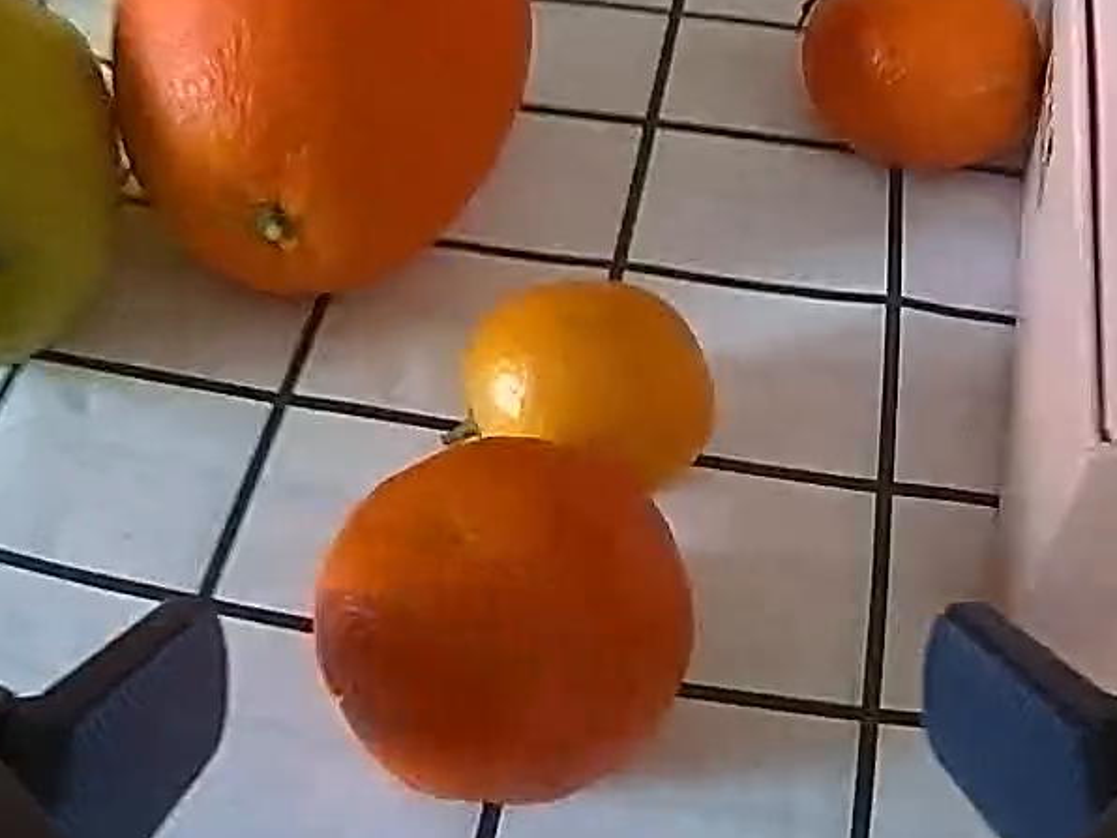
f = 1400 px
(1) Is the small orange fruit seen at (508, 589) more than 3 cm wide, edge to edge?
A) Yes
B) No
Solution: A
